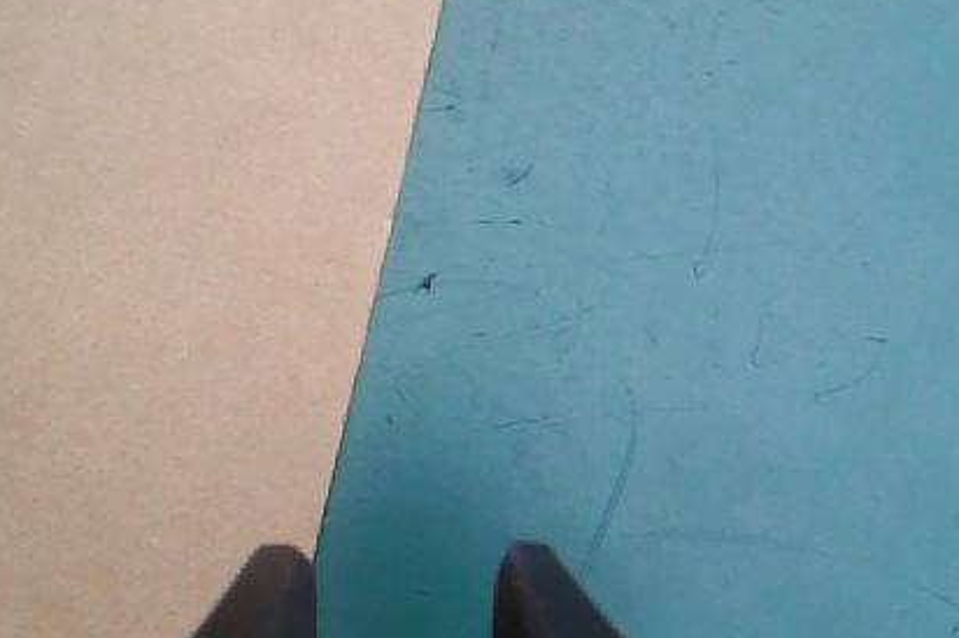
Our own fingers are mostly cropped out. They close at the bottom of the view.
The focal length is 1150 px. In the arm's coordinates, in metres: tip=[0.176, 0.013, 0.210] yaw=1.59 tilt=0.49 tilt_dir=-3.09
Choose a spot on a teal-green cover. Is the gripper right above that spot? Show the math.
Teal-green cover: pixel (759, 287)
Where the gripper would land: (396, 545)
Error right in the image ≈ 0.083 m
Error up in the image ≈ 0.060 m
Image right, in the arm's axes = (cos(yaw), sin(yaw)) = (cos(1.59), sin(1.59)) = (-0.019, 1.000)
Image up, in the arm's axes = (-sin(yaw), cos(yaw)) = (-1.000, -0.019)
Move = error right × image right + error up × image up = 0.083 × (-0.019, 1.000) + 0.060 × (-1.000, -0.019) = (-0.062, 0.082) m
Target = tip + move = (0.176, 0.013) + (-0.062, 0.082) = (0.114, 0.095) m
Distance to move = √((-0.062)² + 0.082²) = 0.103 m
Lined up (within 0.02 m)? 0.103 ≥ 0.02, so no
